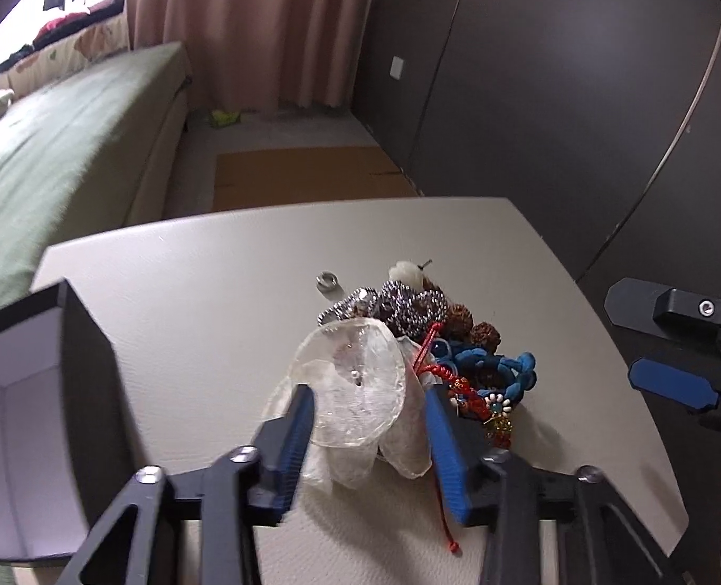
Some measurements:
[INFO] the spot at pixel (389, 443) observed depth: 117 mm
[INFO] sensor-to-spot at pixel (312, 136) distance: 1276 mm
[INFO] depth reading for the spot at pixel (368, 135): 1363 mm
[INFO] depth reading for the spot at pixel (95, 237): 192 mm
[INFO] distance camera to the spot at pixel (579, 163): 498 mm
